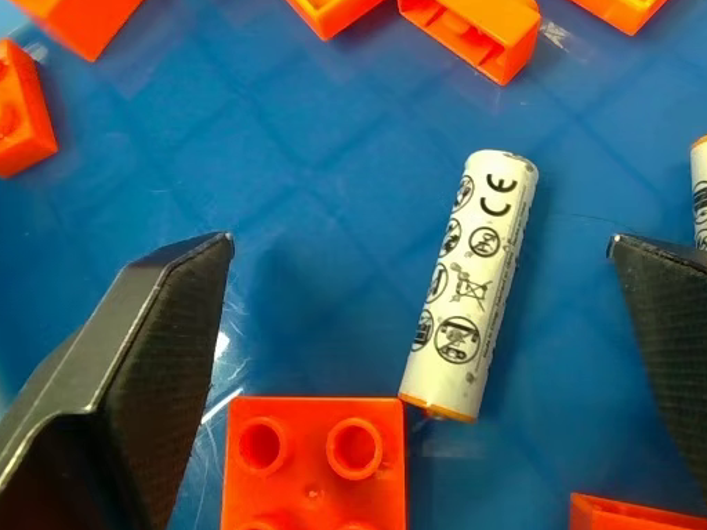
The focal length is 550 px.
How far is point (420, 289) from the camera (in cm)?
11.0
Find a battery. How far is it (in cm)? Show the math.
Pixel: (470, 285)
Opposite edges: (435, 414), (503, 150)
Span in pixels = sqrt((503 - 435)^2 + (414 - 150)^2) = 273 px
Actual span ≈ 5.0 cm
Depth = focal length * actual span / span in pixels = 550 * 5.0 / 273 = 10.1 cm
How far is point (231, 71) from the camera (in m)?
0.133
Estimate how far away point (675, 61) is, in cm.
11.5
